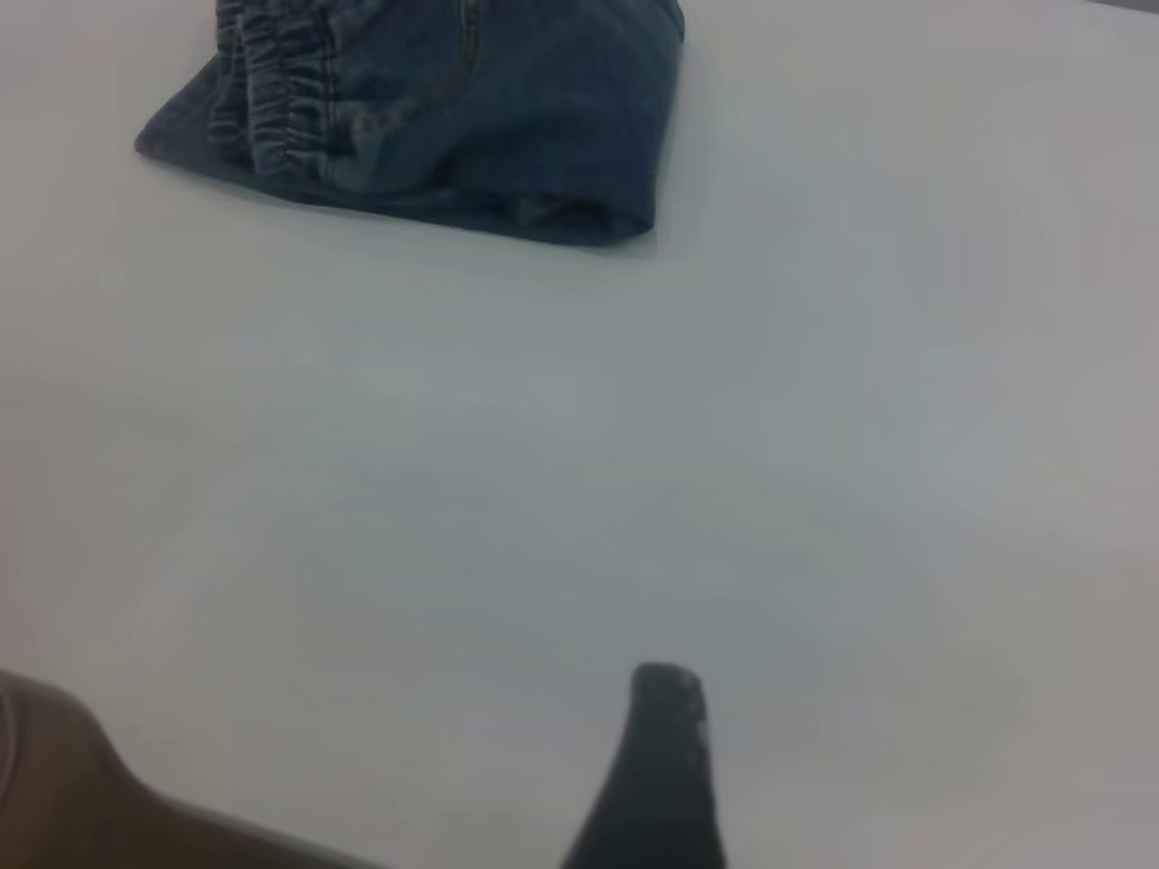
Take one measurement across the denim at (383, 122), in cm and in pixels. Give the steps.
Actual size: about 25.9 cm
Endpoints: (149, 122), (667, 122)
Apparent size = 667 - 149 = 518 px
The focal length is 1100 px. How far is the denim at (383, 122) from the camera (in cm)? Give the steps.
Distance from the camera = focal length * actual size / apparent size = 1100 * 25.9 / 518 = 55.0 cm
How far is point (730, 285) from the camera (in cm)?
50.3
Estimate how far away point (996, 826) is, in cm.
37.5
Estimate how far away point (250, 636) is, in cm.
41.8
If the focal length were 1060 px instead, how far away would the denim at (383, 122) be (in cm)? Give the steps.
Distance from the camera = focal length * actual size / apparent size = 1060 * 25.9 / 518 = 53.0 cm
